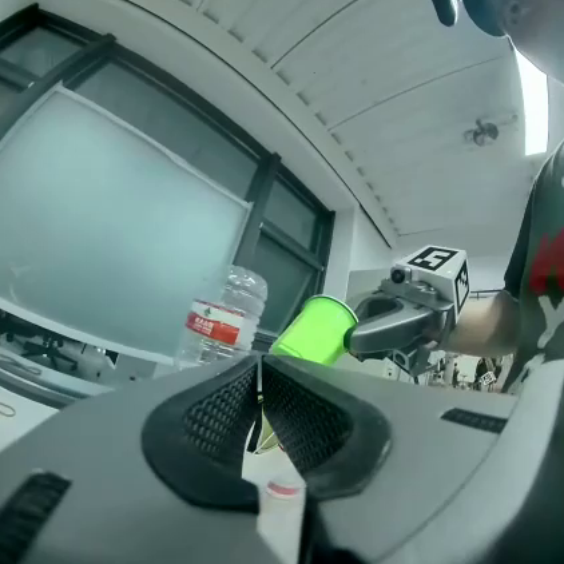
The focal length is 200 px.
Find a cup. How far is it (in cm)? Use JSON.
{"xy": [316, 326], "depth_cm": 17.7}
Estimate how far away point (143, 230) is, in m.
1.104
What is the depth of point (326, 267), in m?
2.003
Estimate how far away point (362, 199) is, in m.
2.055
